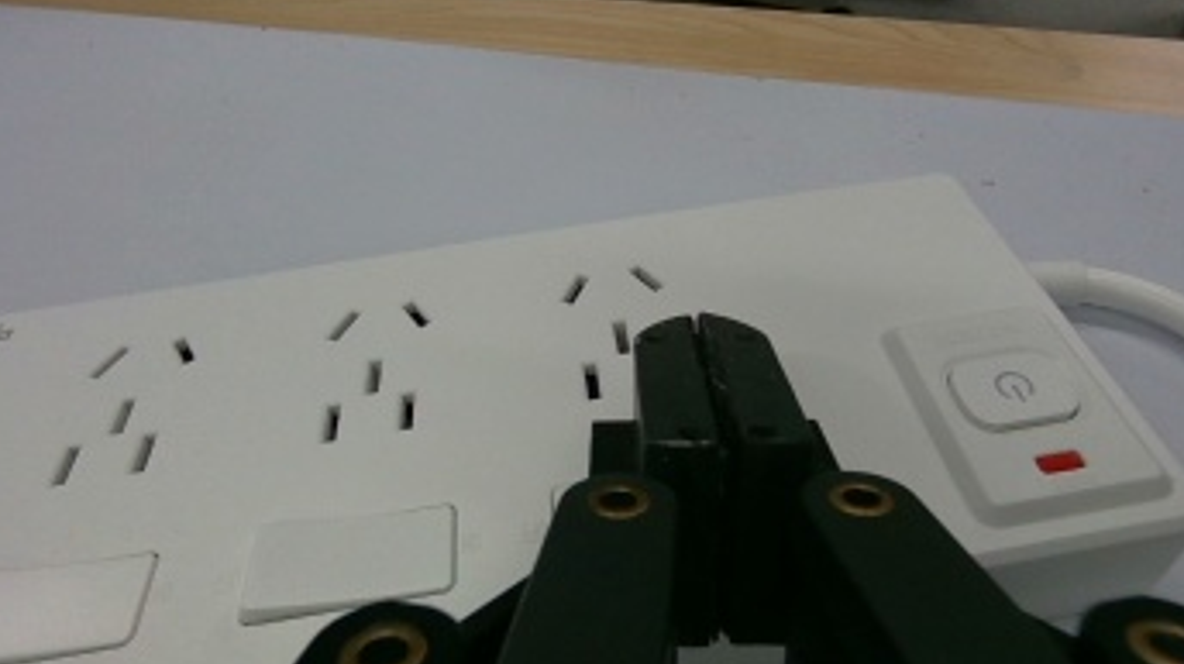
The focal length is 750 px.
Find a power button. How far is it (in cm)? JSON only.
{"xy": [1010, 387], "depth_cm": 11.5}
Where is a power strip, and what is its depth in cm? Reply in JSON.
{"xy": [222, 462], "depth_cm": 12.0}
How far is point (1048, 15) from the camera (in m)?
1.552
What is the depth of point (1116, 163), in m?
0.197
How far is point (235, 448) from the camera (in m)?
0.122
